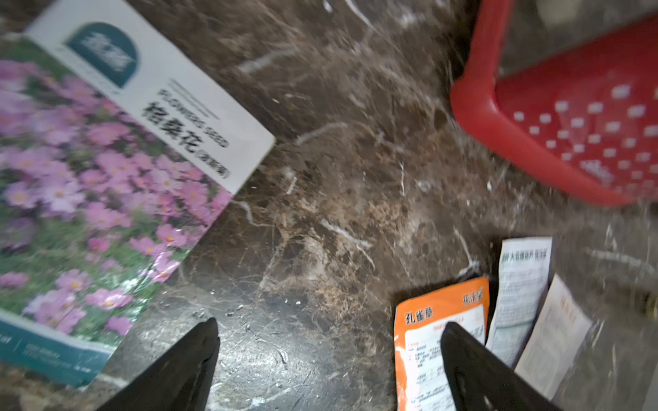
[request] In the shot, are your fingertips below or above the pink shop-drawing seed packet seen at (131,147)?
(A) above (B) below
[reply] B
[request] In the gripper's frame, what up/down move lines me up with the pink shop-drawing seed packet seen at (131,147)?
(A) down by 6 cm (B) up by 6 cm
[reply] B
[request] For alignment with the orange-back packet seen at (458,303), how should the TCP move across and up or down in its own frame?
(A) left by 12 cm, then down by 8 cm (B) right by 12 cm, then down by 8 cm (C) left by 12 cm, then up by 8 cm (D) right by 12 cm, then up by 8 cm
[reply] B
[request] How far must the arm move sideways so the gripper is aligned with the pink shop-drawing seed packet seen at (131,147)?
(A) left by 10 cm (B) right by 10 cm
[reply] A
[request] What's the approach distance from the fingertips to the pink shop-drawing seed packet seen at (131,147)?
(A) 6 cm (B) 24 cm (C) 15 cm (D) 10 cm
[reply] A
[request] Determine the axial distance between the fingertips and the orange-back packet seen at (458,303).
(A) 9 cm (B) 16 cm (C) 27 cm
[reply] A
